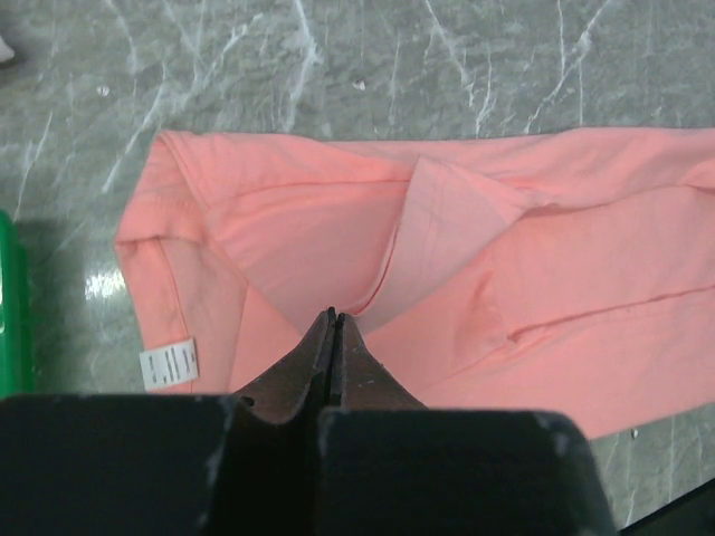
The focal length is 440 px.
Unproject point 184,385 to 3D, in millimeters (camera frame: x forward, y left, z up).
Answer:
(281, 110, -74)

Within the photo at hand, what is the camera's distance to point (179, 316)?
0.931 feet

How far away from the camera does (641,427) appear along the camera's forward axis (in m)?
0.392

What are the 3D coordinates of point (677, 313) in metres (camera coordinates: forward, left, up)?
(0.413, -0.307, -0.040)

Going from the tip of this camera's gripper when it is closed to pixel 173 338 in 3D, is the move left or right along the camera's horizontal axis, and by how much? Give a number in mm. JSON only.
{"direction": "left", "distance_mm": 112}

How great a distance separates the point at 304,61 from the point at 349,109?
0.048m

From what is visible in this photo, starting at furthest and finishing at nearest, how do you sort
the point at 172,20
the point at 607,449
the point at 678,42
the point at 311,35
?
the point at 678,42
the point at 607,449
the point at 311,35
the point at 172,20

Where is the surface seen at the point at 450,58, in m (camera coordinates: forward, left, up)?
(0.360, -0.079, 0.176)

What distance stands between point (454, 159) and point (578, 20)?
0.666ft

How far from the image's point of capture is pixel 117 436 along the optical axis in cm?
3.2

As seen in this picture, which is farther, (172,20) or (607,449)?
(607,449)

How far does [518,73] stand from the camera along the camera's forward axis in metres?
0.379

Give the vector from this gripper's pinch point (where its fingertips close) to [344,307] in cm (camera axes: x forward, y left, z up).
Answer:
(16.3, 0.2, -0.8)

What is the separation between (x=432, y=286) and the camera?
0.335 m

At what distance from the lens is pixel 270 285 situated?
0.987ft

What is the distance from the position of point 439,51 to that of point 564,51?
130 millimetres

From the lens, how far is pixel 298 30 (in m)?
0.323

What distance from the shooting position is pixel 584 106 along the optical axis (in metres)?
0.399

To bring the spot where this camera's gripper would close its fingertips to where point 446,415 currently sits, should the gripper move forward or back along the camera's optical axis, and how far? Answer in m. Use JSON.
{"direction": "back", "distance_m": 0.116}

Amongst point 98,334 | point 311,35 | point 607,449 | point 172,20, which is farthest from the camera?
point 607,449

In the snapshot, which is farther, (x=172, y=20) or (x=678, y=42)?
(x=678, y=42)

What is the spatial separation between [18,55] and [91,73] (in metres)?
0.040

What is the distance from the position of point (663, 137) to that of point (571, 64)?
0.375 ft

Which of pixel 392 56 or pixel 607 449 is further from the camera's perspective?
pixel 607 449

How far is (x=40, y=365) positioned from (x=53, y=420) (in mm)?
285

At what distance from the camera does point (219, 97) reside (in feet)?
0.992

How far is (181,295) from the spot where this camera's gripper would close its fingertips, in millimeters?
174
